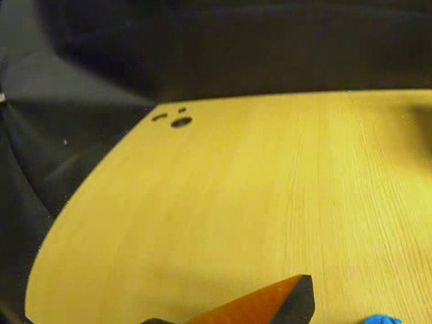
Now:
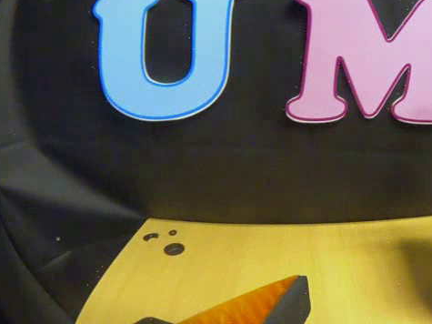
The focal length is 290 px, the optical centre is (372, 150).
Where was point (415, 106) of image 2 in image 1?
out of view
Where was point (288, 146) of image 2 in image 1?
[302, 0]
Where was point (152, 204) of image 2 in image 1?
[163, 88]
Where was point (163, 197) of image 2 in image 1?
[175, 79]
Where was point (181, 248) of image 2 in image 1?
[188, 120]
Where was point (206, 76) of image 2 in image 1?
out of view
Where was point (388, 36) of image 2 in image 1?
out of view
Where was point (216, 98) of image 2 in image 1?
out of view
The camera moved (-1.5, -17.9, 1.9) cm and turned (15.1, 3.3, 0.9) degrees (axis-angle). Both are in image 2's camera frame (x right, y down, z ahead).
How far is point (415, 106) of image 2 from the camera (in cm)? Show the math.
Match in image 1: out of view, so can't triangulate
Estimated depth ~ 57.4 cm
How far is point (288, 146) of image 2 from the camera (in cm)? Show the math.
Match in image 1: (302, 0)
Lens distortion: too large to triangulate
Estimated depth ~ 56.2 cm
